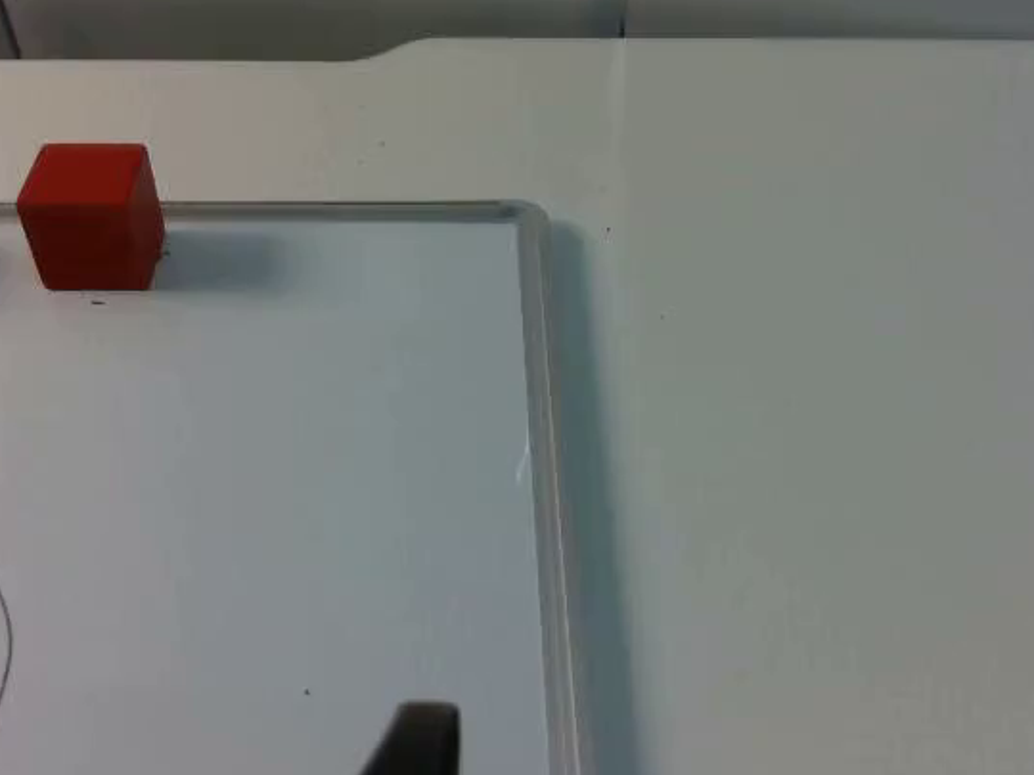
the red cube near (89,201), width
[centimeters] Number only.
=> 6.5
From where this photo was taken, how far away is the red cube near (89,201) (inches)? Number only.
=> 20.4
